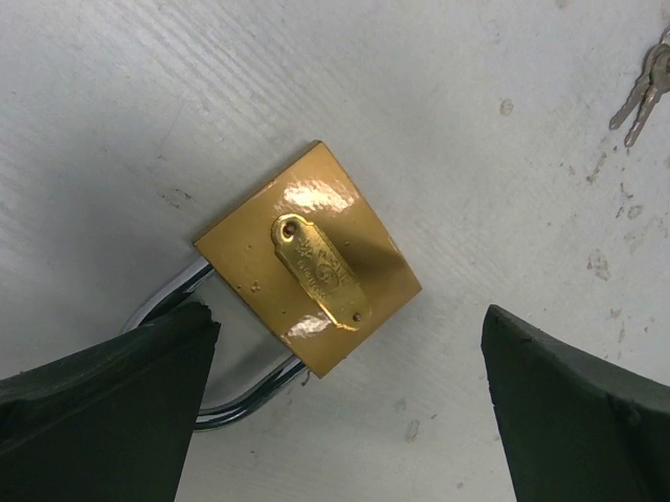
Query: Quick one: depth of the point at (x=185, y=395) in centimetres? Answer in JSON.
Result: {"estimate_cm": 12.7}
Query: Find a large brass padlock. Give the pixel, then the depth in centimetres. Answer in JSON.
Result: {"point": [309, 267], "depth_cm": 14.8}
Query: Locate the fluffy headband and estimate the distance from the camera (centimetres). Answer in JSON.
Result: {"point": null, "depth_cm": null}
Query: How far back from the lens is the point at (x=249, y=231) in centimetres? Answer in JSON.
Result: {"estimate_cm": 13.9}
